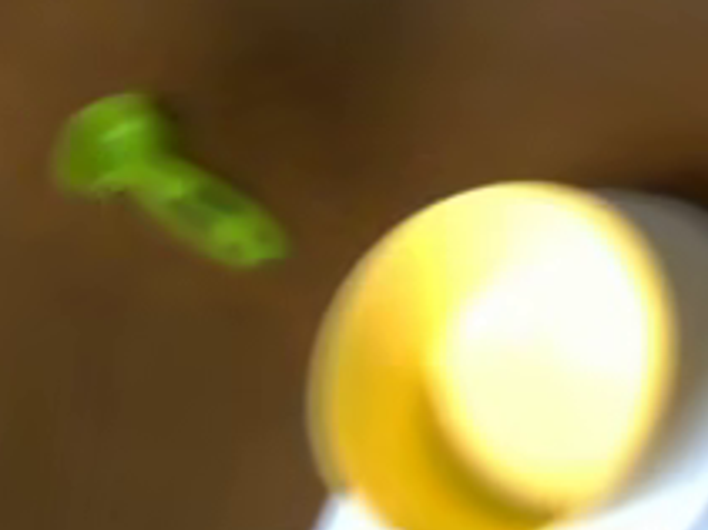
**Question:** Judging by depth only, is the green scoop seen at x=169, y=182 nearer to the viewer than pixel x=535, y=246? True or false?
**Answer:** False.

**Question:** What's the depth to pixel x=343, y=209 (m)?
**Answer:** 0.502m.

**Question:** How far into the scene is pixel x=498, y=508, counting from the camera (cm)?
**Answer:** 35.5cm.

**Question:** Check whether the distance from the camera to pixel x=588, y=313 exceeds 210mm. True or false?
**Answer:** True.

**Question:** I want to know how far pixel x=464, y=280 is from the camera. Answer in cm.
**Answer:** 37.9cm.

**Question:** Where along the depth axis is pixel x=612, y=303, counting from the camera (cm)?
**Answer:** 35.4cm.

